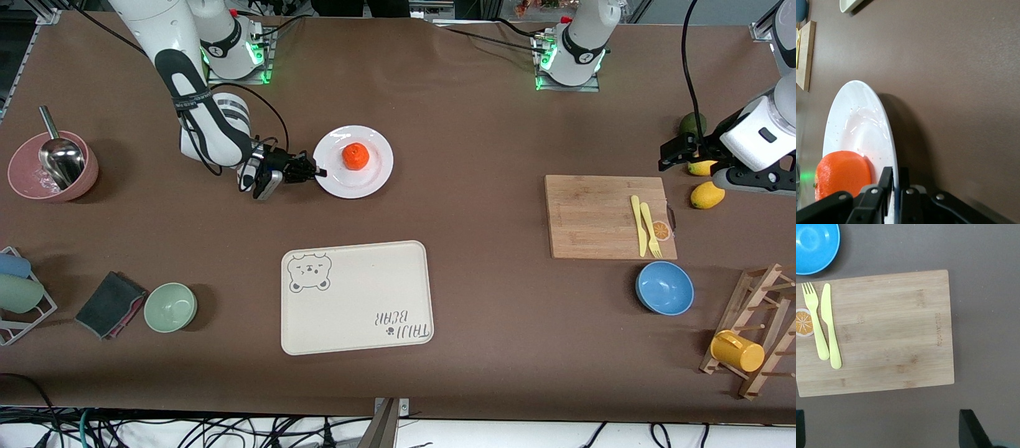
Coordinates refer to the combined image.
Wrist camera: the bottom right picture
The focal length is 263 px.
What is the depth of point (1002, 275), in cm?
52.2
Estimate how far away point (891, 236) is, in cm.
50.6
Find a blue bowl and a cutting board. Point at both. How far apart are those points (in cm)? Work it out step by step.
Blue bowl: at (800, 233), depth ≈ 49.0 cm
Cutting board: at (876, 331), depth ≈ 52.7 cm
Difference in the image plane ≈ 23.1 cm
Depth difference = 52.7 − 49.0 = 3.7 cm
Straight-line distance = √(difference in the image plane² + depth difference²) = √(23.1² + 3.7²) = 23.4 cm
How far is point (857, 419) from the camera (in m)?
0.576
